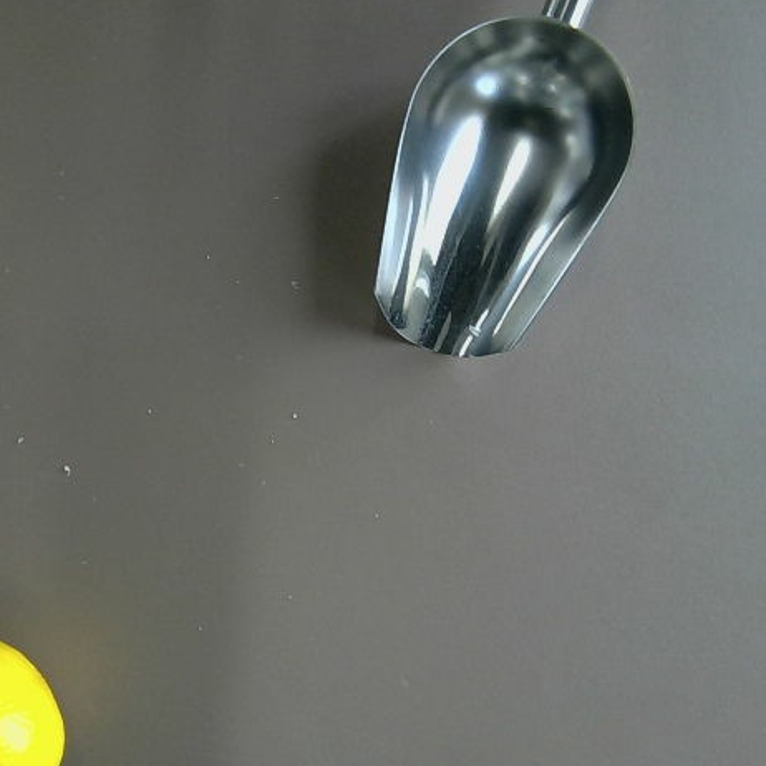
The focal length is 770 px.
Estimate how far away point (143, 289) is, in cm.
37.6
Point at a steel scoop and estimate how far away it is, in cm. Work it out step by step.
Location: (514, 150)
Edges: (401, 135), (614, 191)
Apparent span = sqrt((614 - 401)^2 + (191 - 135)^2) = 220 px
Real span: about 9.6 cm
Distance from the camera = focal length * real span / apparent span = 770 * 9.6 / 220 = 33.6 cm
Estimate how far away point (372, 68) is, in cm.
37.6
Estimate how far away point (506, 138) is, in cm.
35.2
